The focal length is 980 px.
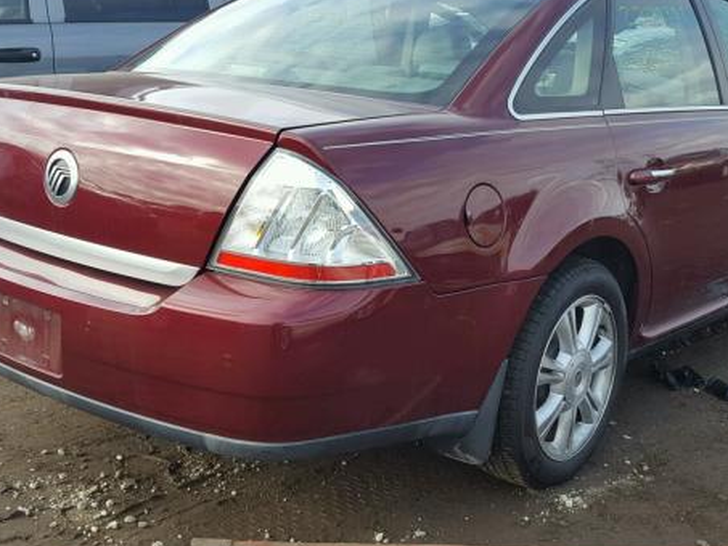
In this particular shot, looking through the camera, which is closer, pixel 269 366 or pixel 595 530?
pixel 269 366

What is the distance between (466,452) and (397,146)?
91 cm

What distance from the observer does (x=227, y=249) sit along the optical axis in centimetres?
227

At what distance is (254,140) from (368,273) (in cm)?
41

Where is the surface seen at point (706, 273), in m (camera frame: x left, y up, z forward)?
(-1.28, 0.00, 3.61)

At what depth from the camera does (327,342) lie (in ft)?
7.25

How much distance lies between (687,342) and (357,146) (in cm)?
276

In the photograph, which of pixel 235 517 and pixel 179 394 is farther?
pixel 235 517

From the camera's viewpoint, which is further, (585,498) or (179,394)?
(585,498)

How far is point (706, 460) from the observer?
3.32 m

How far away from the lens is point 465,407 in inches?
102

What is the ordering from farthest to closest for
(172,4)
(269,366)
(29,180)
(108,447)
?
(172,4)
(108,447)
(29,180)
(269,366)

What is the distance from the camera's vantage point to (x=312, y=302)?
7.22ft

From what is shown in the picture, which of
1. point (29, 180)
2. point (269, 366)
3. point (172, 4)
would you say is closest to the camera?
point (269, 366)

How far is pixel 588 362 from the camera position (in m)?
3.07

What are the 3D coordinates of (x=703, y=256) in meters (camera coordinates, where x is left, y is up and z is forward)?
(-1.24, 0.06, 3.53)

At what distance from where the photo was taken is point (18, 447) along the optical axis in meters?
3.29

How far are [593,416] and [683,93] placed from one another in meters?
1.27

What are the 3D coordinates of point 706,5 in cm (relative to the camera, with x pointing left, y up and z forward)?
(-136, 107, 380)

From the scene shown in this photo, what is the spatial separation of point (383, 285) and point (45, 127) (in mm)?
1016

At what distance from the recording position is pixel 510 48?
2.83m

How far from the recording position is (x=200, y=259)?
2.30 m

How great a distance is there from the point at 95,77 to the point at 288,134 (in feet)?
3.16
